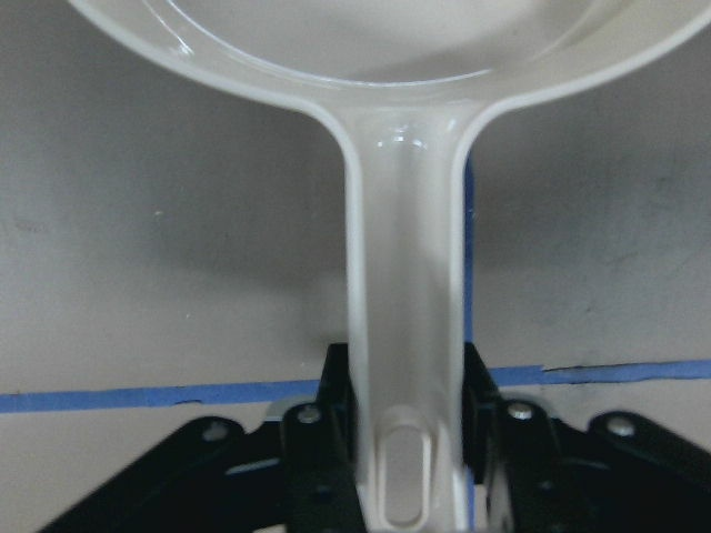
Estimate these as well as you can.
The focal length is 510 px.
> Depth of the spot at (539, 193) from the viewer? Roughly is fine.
22 cm
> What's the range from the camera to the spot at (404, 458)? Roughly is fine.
15 cm
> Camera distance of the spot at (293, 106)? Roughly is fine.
14 cm
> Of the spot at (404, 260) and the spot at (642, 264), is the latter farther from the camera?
Yes
